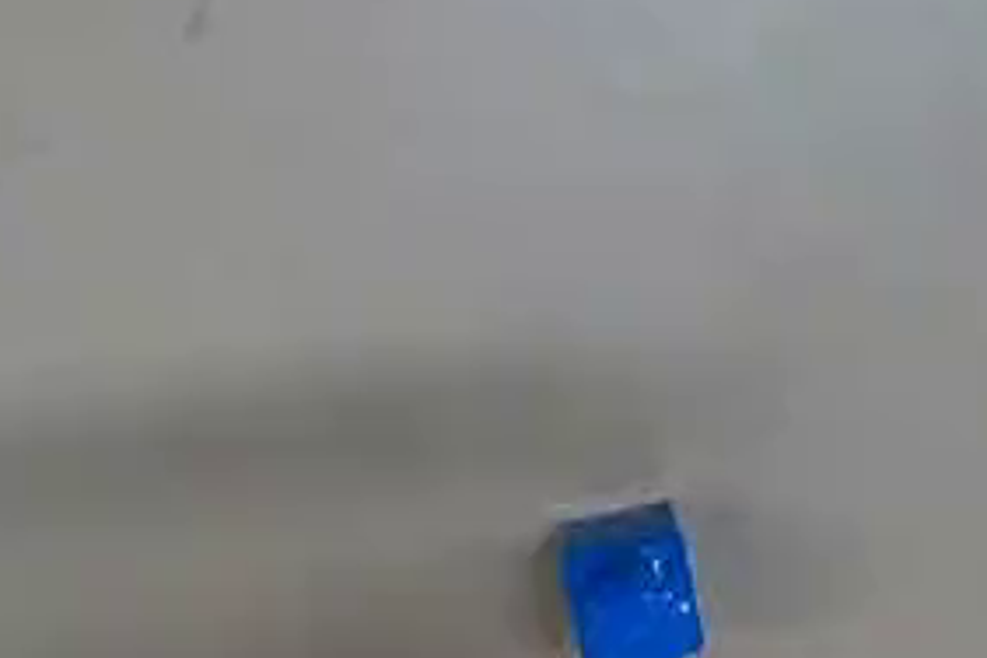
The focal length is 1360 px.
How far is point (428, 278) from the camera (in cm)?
35.1
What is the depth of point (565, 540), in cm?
36.3
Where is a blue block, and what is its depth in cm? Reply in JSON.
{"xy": [624, 561], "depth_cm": 33.6}
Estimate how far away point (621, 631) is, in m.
0.329
